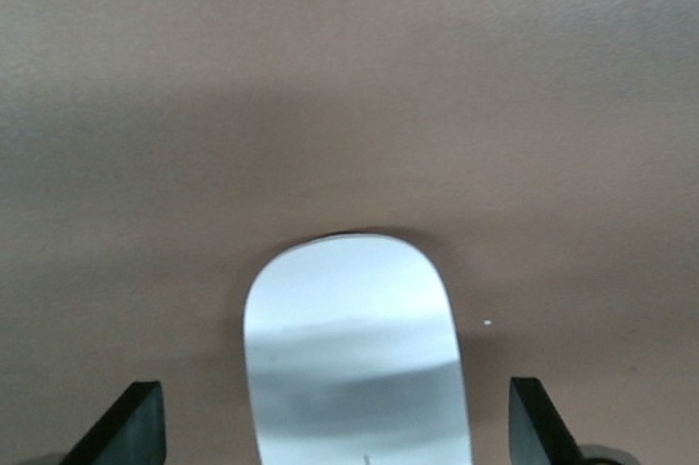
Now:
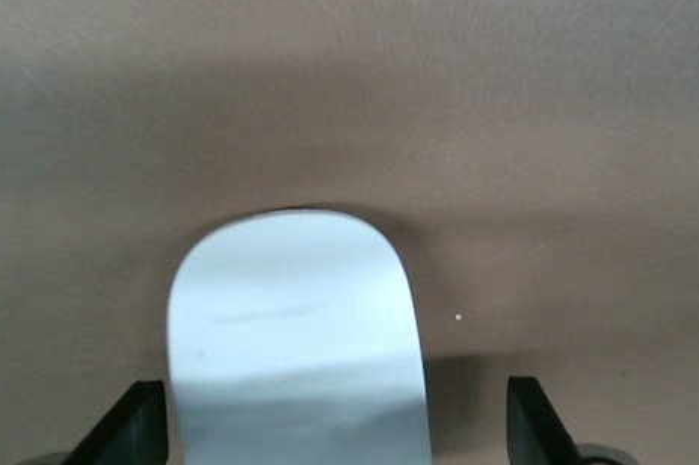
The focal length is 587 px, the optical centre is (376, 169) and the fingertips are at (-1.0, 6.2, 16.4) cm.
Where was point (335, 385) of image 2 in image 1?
[384, 383]
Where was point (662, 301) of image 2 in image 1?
[664, 303]
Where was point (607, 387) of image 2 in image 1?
[618, 381]
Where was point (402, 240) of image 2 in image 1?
[438, 257]
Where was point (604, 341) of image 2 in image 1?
[614, 340]
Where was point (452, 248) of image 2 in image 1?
[480, 261]
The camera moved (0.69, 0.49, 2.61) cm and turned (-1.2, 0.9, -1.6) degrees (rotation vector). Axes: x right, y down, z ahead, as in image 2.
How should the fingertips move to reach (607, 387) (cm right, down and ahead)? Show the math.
Match in image 1: (618, 381)
Lens distortion: small, but the shift is too small to rely on once the turn is undone
Depth ≈ 16.2 cm
Right of the camera = (x - centre x) * depth / focal length = (607 - 376) * 16.2 / 587 = 6.4 cm
Down from the camera = (y - centre y) * depth / focal length = (387 - 169) * 16.2 / 587 = 6.0 cm
From the fingertips = (right, down, depth) - fingertips = (6.4, 6.0, 16.2) - (-1.0, 6.2, 16.4) = (7.4, -0.2, -0.2) cm
Between the fingers? no
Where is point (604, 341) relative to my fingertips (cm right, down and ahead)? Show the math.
Match in image 1: (614, 340)
Lens distortion: small
Without the rotation = (614, 340) rotated by (1.2, -0.9, 1.6) degrees = (597, 332)
Shift in y = 332 - 341 = -9 px, too small to triangulate
Depth ≈ 15.9 cm
Right of the camera = (x - centre x) * depth / focal length = (604 - 376) * 15.9 / 587 = 6.2 cm
Down from the camera = (y - centre y) * depth / focal length = (341 - 169) * 15.9 / 587 = 4.7 cm
From the fingertips = (right, down, depth) - fingertips = (6.2, 4.7, 15.9) - (-1.0, 6.2, 16.4) = (7.2, -1.5, -0.5) cm
Between the fingers? no
